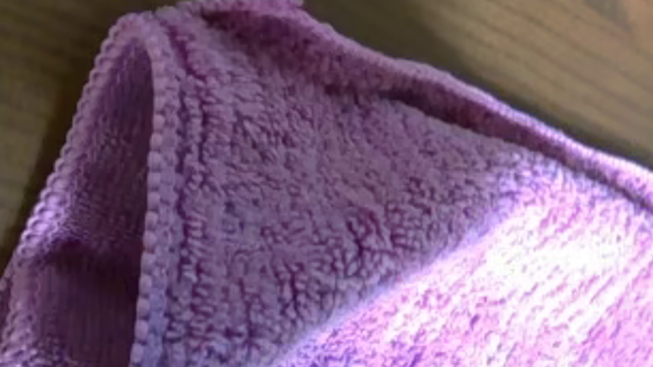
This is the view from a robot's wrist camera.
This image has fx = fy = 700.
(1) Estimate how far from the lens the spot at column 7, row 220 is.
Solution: 11.7 cm.
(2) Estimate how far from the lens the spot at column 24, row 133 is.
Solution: 11.5 cm.
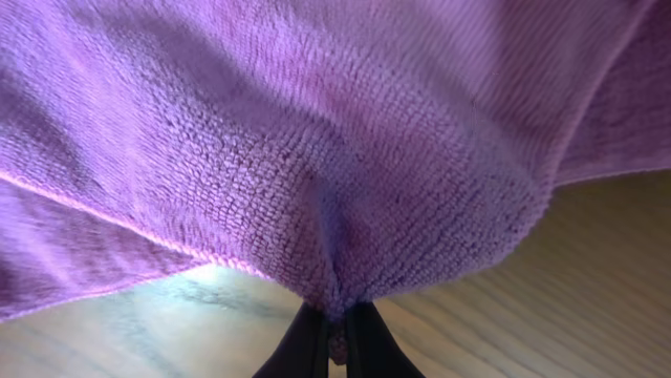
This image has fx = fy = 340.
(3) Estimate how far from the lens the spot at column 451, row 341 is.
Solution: 14.7 cm.
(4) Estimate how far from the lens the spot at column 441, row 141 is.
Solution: 10.1 cm.
